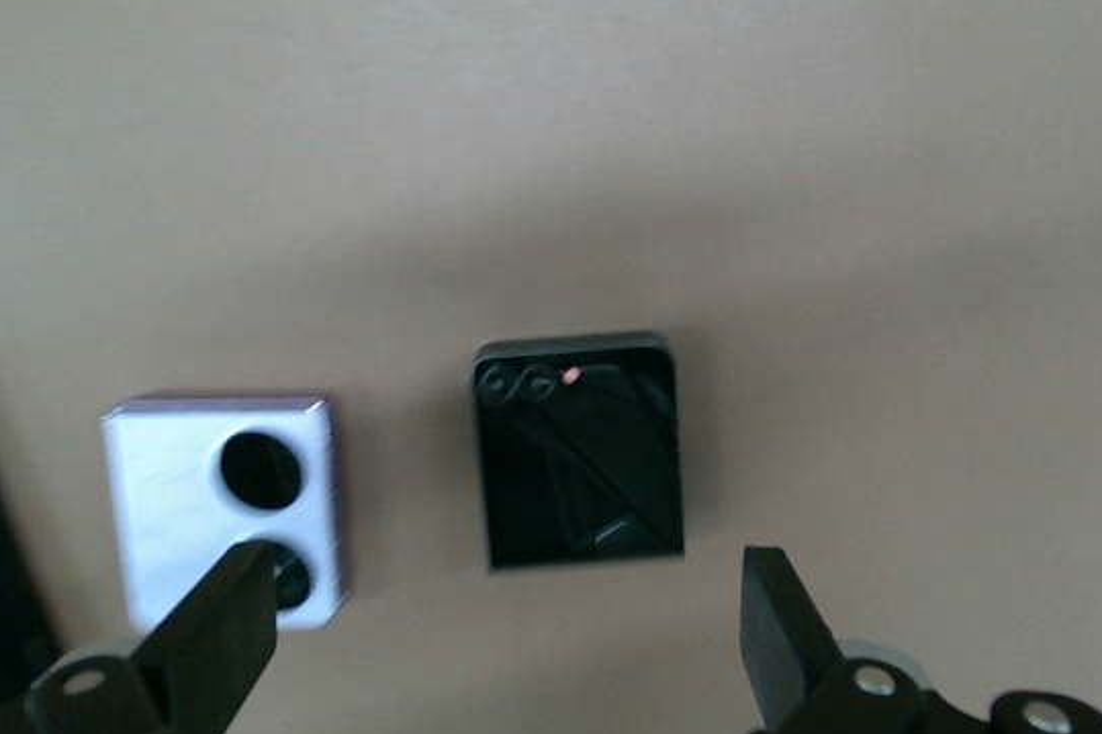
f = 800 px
Prompt: Would pulling the small black phone seen at (579, 450) toward the lilac phone seen at (225, 503) mean dragging it to the left in the image?
Response: Yes.

Prompt: In standard pixel coordinates, does the small black phone seen at (579, 450) have a larger x-coordinate than the lilac phone seen at (225, 503)?
Response: Yes.

